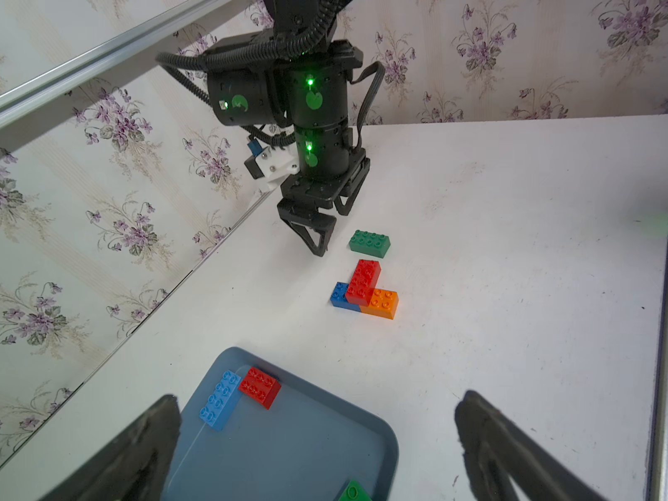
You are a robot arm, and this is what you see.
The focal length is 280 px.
Q: Which lies at a greater distance from the gripper's fingertips, the tray near x=290, y=451 or the green brick near x=371, y=244?
A: the green brick
Q: To reach the tray near x=290, y=451 in this image, which way should the red lego brick near x=368, y=268 go vertically?
A: down
Q: If we want the gripper closer to the orange brick near x=382, y=307, do we nudge it right or left?
A: right
